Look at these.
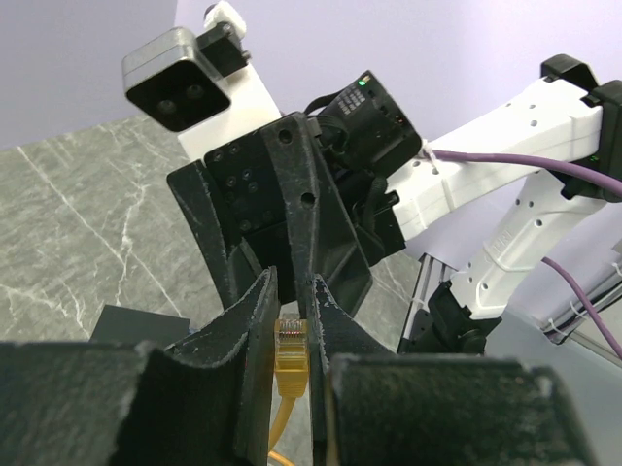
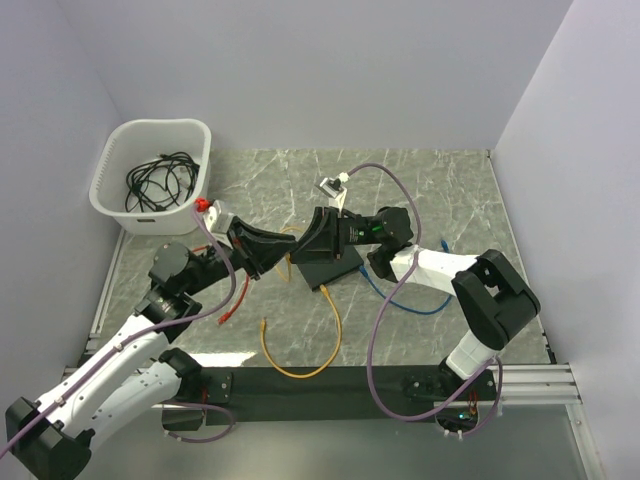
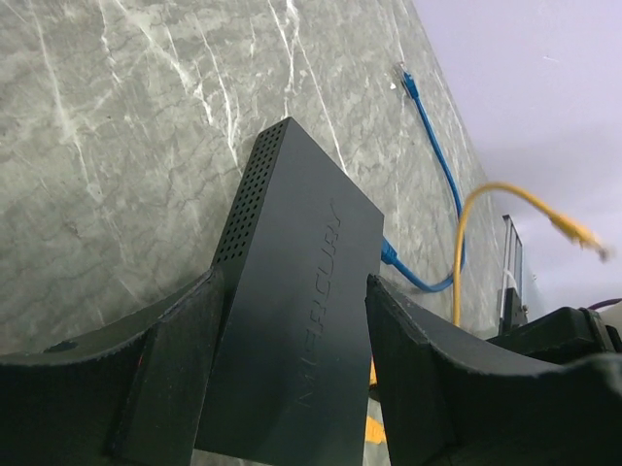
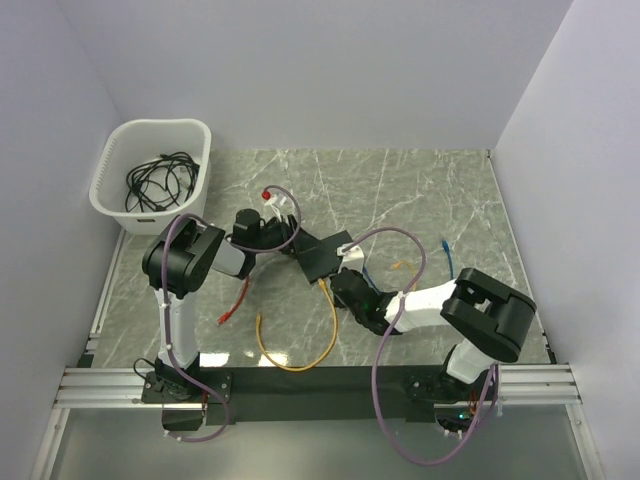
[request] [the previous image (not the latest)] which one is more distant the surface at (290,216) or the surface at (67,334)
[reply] surface at (290,216)
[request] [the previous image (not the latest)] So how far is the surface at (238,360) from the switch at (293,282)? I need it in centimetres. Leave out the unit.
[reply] 5
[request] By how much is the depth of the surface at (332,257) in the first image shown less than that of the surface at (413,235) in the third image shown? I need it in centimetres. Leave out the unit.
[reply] 15
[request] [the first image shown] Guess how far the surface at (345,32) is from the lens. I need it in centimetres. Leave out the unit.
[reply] 68
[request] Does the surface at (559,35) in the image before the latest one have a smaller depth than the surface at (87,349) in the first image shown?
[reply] nope
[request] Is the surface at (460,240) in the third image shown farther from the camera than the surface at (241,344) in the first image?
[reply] yep
